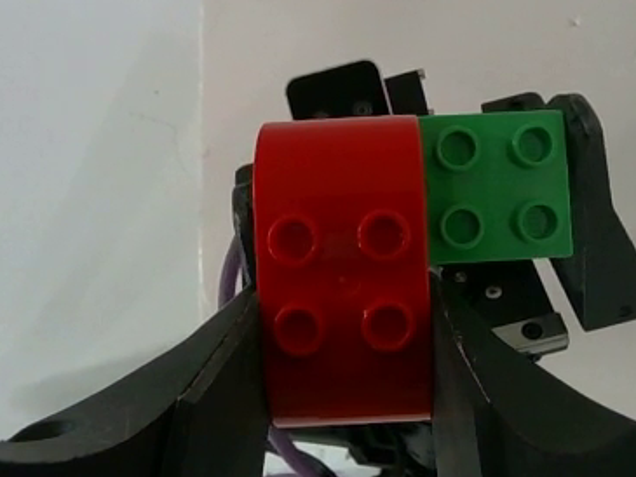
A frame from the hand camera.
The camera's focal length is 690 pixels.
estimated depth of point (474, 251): 13.8 cm.
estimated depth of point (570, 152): 14.7 cm.
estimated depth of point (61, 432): 7.4 cm.
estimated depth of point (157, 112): 80.3 cm.
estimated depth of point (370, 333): 12.2 cm.
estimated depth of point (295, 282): 12.6 cm.
